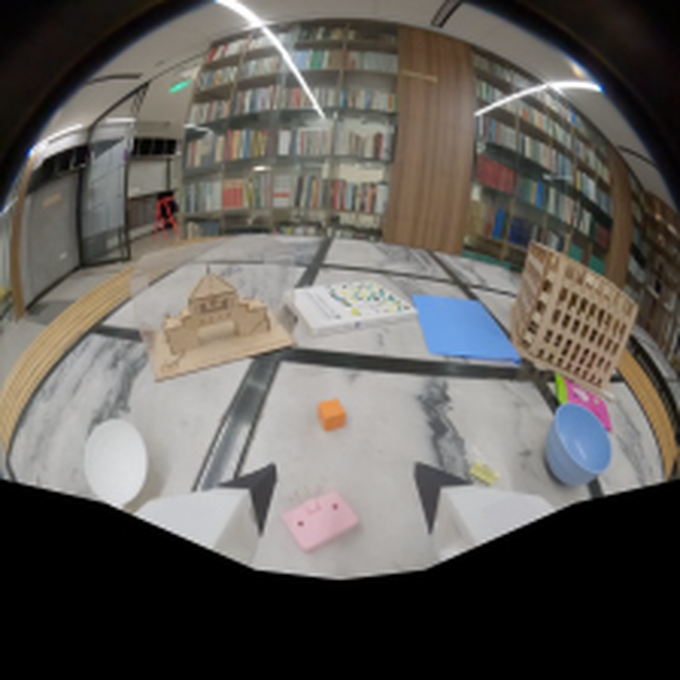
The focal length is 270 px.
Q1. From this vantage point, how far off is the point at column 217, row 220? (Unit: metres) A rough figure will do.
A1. 2.13 metres

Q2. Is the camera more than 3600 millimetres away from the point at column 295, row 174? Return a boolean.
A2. false

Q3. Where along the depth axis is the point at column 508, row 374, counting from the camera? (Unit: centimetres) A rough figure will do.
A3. 48 centimetres

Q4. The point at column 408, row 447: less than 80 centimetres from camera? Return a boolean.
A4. true

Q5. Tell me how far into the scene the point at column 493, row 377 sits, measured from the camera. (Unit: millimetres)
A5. 469 millimetres

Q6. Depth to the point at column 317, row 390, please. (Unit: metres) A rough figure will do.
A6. 0.41 metres

